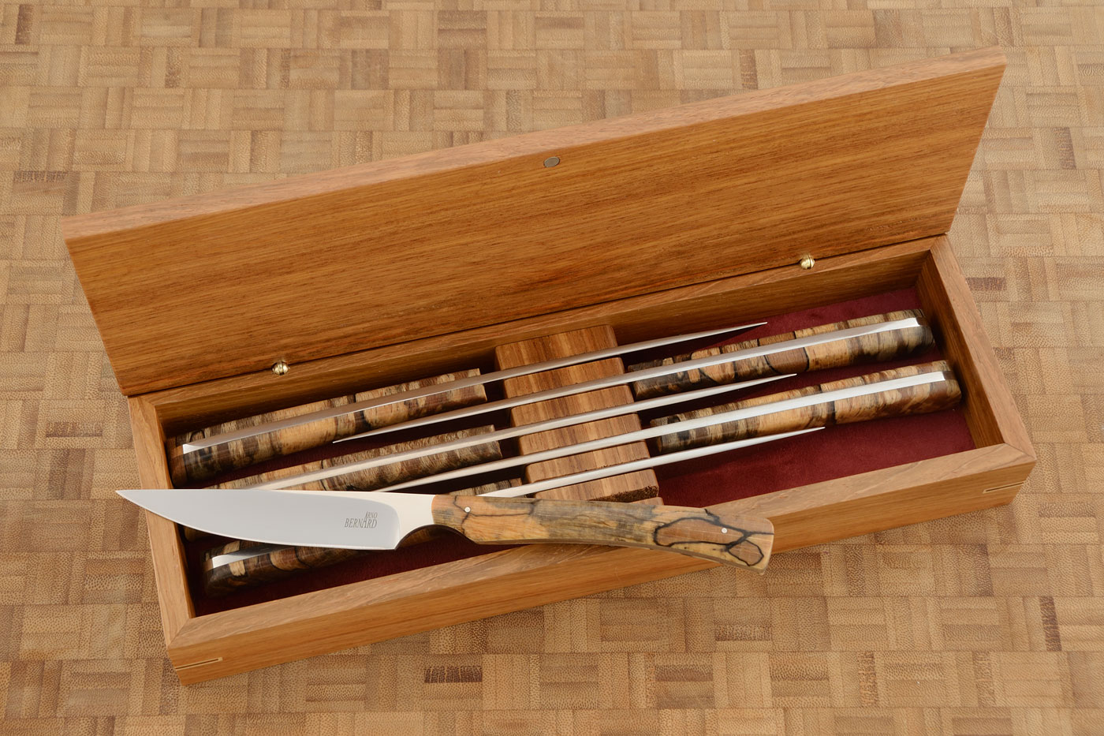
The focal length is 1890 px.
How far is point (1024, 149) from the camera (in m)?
0.807
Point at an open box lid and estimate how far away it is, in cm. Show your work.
Location: (527, 221)
Edge pixels: (96, 308), (984, 121)
Apparent span = √((984 − 96)² + (308 − 121)²) = 907 px
Physical span ≈ 32.2 cm
Distance = focal length × physical span / apparent span = 1890 × 32.2 / 907 = 67.1 cm
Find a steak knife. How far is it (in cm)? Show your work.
Location: (458, 515)
Edge pixels: (123, 493), (772, 537)
Apparent span = √((772 − 123)² + (537 − 493)²) = 650 px
Physical span ≈ 22.9 cm
Distance = focal length × physical span / apparent span = 1890 × 22.9 / 650 = 66.6 cm
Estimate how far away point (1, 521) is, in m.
0.735
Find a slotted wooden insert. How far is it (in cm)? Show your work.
Location: (576, 405)
Edge pixels: (537, 337), (616, 498)
Apparent span = √((616 − 537)² + (498 − 337)²) = 179 px
Physical span ≈ 6.7 cm
Distance = focal length × physical span / apparent span = 1890 × 6.7 / 179 = 70.7 cm
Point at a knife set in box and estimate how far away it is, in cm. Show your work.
Location: (541, 302)
Edge pixels: (137, 448), (958, 275)
Apparent span = √((958 − 137)² + (448 − 275)²) = 839 px
Physical span ≈ 30.8 cm
Distance = focal length × physical span / apparent span = 1890 × 30.8 / 839 = 69.4 cm
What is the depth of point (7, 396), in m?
0.757
